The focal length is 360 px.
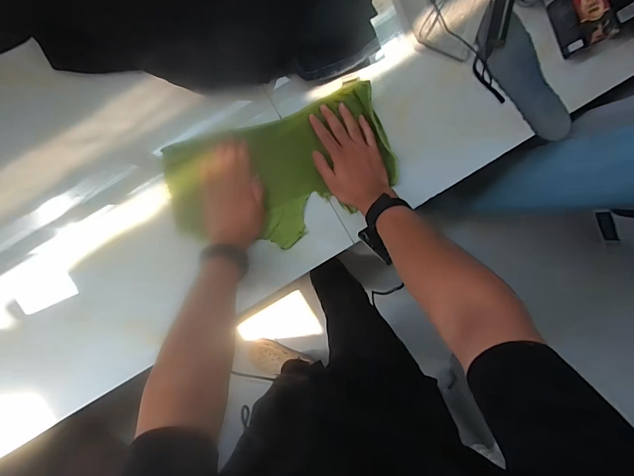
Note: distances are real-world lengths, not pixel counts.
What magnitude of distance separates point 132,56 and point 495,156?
1.937 ft

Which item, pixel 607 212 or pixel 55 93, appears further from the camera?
pixel 607 212

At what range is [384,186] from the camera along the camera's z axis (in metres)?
0.563

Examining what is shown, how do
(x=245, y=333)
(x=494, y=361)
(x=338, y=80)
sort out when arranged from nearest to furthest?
(x=494, y=361) < (x=338, y=80) < (x=245, y=333)

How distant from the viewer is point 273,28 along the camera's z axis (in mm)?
509

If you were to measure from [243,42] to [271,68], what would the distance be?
5.5 centimetres

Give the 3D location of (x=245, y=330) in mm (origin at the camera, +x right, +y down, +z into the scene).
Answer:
(-301, 377, 1444)

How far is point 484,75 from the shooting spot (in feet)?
1.985

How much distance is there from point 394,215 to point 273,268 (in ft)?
0.706

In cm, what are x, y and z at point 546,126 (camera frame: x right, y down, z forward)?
(37.7, -18.6, 63.0)

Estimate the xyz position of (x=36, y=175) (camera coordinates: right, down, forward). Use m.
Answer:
(-0.458, -0.101, 0.536)

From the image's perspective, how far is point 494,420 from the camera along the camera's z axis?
0.367m

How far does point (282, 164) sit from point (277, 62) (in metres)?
0.154

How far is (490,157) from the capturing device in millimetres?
614

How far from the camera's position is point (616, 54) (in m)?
0.629

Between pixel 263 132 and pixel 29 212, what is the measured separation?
0.444 m

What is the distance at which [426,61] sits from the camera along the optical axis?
58.2 centimetres

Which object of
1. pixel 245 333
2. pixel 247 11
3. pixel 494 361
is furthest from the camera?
pixel 245 333

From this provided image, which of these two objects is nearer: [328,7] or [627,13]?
[328,7]

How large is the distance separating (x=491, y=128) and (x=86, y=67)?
652mm

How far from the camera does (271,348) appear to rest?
1.414 metres

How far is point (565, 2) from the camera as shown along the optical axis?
0.578 metres
